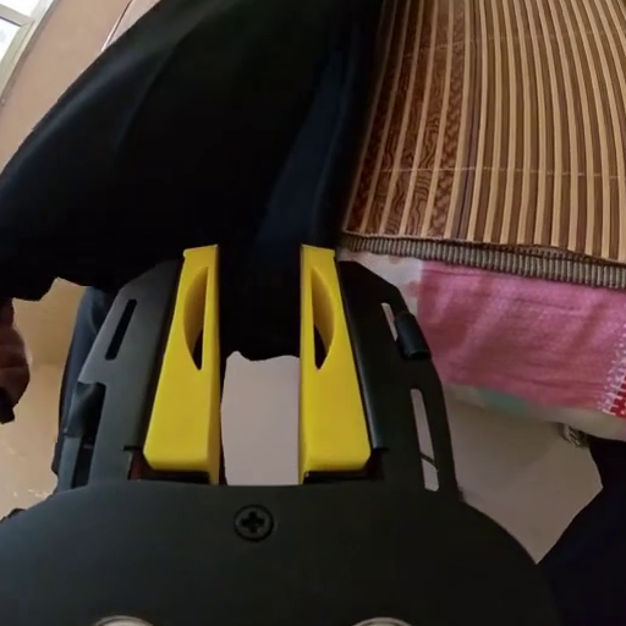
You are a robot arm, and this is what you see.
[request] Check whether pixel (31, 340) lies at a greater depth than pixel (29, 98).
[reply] yes
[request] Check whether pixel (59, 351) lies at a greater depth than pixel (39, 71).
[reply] yes
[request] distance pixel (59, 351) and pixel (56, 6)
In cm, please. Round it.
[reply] ~175 cm
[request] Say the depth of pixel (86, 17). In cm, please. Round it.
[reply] ~98 cm
